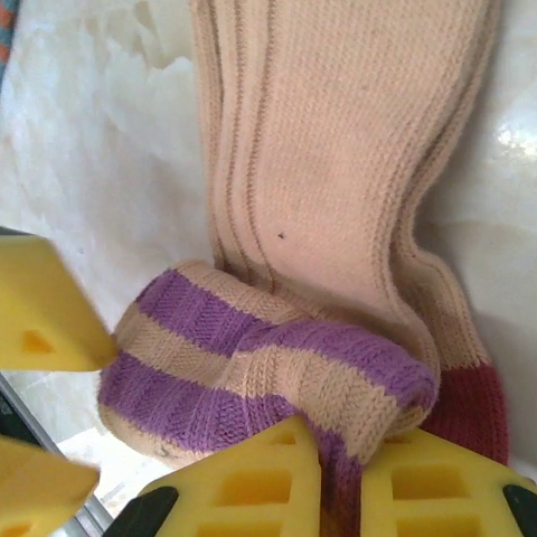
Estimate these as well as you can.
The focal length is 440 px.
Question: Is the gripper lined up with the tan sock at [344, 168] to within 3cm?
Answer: nope

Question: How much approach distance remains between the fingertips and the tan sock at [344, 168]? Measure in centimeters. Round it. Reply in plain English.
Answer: The forward distance from the fingertips along the approach axis to the tan sock at [344, 168] is 2cm.

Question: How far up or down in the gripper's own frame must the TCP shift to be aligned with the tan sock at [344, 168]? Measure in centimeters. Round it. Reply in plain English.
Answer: The up/down offset of the tan sock at [344, 168] from the tool axis, in the end effector's frame, is 5cm up.

